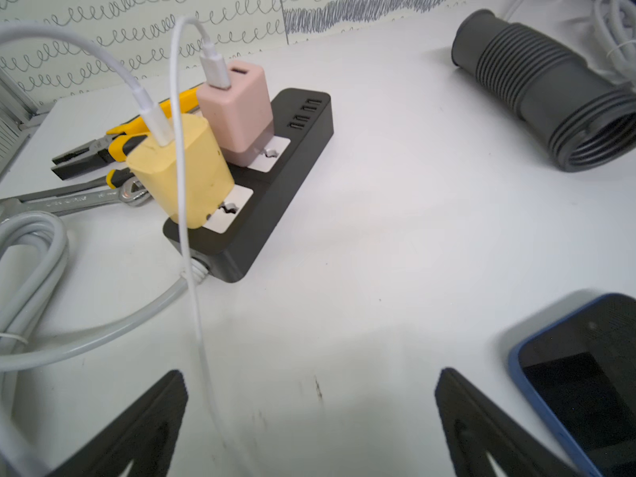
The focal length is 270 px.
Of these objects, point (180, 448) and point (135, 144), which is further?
point (135, 144)

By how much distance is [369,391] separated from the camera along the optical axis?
13.0cm

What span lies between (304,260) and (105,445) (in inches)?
4.82

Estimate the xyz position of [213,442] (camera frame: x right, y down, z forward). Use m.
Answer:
(-0.049, 0.088, 0.125)

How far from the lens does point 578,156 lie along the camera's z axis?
0.179m

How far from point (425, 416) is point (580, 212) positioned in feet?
0.503

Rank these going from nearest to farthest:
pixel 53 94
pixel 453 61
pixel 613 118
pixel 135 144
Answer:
pixel 613 118, pixel 135 144, pixel 453 61, pixel 53 94

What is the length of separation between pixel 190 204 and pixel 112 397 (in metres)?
0.103

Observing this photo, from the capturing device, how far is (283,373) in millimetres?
138

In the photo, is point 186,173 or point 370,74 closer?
point 186,173

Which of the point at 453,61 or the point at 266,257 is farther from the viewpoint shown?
the point at 453,61

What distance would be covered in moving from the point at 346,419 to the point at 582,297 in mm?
135

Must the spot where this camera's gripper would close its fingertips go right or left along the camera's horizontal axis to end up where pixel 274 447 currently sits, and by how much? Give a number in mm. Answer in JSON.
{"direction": "left", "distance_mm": 18}

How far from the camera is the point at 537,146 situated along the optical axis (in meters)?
0.204

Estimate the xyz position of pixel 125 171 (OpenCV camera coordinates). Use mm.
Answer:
(-164, -54, 223)

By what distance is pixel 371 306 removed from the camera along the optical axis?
15.2 centimetres

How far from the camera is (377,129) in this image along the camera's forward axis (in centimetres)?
23.7

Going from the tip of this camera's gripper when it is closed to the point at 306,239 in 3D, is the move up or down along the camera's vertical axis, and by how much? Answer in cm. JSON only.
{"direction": "up", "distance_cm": 4.8}

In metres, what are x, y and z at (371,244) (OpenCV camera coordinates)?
(0.034, 0.003, 0.174)

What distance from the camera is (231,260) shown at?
15.3 centimetres

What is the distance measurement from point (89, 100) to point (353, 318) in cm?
41.7

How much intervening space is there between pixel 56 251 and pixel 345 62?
0.319 meters

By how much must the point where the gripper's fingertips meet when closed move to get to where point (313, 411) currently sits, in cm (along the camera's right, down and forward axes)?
(0.0, 2.8, 3.1)

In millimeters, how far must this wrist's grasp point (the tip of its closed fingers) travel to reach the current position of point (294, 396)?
44

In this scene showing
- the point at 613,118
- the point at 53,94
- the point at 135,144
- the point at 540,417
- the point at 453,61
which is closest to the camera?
the point at 540,417

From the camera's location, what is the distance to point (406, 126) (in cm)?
23.5

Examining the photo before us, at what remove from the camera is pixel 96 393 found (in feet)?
0.463
